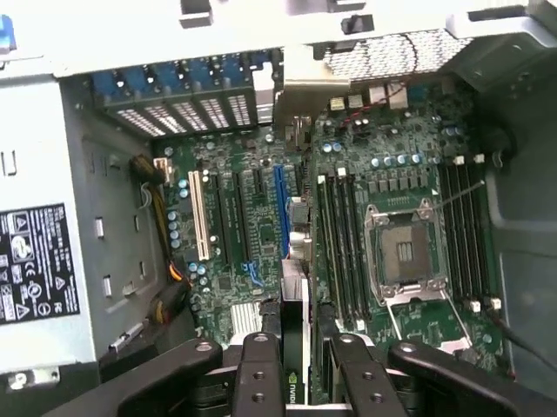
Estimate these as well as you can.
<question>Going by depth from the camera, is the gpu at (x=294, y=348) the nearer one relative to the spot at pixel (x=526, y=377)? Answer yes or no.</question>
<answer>yes</answer>
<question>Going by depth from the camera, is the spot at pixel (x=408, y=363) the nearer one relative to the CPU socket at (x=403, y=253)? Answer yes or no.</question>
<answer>yes</answer>
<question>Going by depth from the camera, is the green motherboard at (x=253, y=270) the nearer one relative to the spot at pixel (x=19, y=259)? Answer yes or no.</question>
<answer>no</answer>
